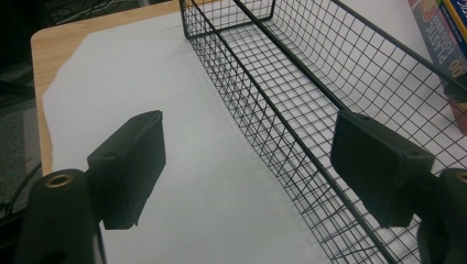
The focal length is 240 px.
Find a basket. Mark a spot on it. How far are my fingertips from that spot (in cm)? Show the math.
Where the fingertips would meet: at (244, 121), depth ≈ 10.8 cm
Basket: at (301, 62), depth ≈ 14.3 cm
Ahead = object depth − fingertip depth = 14.3 − 10.8 = 3.5 cm
Right of the fingertips ≈ 3.6 cm
Down from the fingertips ≈ -3.7 cm
Total distance = √(ahead² + right² + down²) = √(3.5² + 3.6² + (-3.7)²) = 6.2 cm
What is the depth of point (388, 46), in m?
0.353
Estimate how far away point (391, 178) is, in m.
0.077
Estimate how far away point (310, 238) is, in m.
0.199
